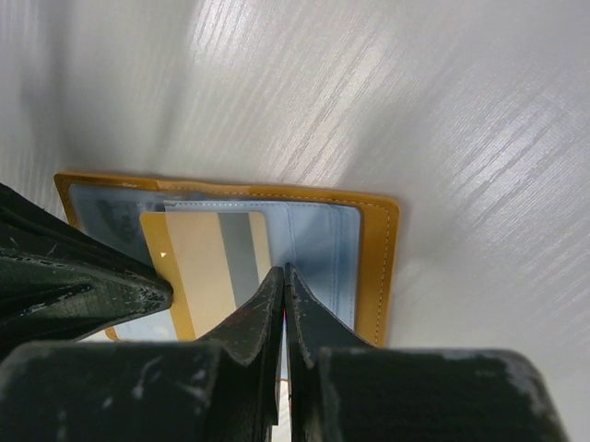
Find the distance between point 169,261 and the camera. I need it in m. No need to be exact. Number only. Answer: 0.16
What's the camera depth reading for point 487,271 (m)? No need to be exact. Number only. Answer: 0.13
From the camera's point of view, is point 62,133 more than 0.3 m away? Write 1 for yes and 0 for no. Answer: 0
What's the distance to point 288,188 from the camera position (m)? No need to be exact. Number only. Answer: 0.14
Checking: how far is point 207,63 from my camera right now (m)? No need to be exact. Number only. Answer: 0.13
Compared with point 360,179, is point 107,294 closer to the camera? Write 1 for yes and 0 for no. Answer: 0
How far do you reckon point 207,63 is from point 107,294 (m)? No need to be exact. Number only. Answer: 0.10
What is the true 3D distance from point 360,179 to point 62,133 (m)? No need to be exact. Number only. Answer: 0.13
